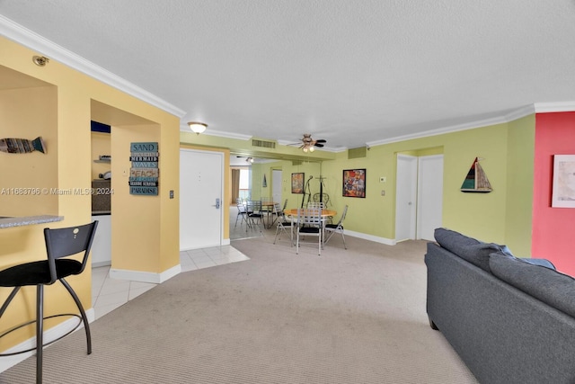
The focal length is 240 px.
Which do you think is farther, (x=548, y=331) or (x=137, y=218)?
(x=137, y=218)

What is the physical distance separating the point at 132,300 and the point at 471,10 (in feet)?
12.6

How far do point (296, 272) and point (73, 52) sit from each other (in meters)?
3.41

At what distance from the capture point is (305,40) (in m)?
1.72

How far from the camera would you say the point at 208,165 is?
4.87m

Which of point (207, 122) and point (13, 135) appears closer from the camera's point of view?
point (13, 135)

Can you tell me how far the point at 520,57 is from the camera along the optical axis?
6.26 feet

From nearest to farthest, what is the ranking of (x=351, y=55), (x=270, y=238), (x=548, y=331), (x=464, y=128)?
1. (x=548, y=331)
2. (x=351, y=55)
3. (x=464, y=128)
4. (x=270, y=238)

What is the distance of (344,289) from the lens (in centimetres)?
305

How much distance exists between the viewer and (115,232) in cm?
321

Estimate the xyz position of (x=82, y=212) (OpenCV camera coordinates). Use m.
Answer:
(-1.82, 0.18, 2.12)

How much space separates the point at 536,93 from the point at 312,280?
3387mm

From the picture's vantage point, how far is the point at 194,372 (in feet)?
5.44

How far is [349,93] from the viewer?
2688 millimetres

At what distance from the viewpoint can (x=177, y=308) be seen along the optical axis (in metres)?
2.52

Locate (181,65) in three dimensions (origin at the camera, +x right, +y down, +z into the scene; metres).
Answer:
(-0.93, -1.12, 2.11)

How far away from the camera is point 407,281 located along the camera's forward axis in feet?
10.9

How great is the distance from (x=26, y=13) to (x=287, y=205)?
764cm

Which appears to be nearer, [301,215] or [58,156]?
[58,156]

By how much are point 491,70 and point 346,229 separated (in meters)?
4.91

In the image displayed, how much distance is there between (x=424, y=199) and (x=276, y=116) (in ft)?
14.0

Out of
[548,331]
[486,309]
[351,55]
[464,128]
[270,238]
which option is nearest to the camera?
[548,331]

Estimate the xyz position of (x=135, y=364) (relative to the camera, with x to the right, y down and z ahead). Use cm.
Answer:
(-110, 124, 172)
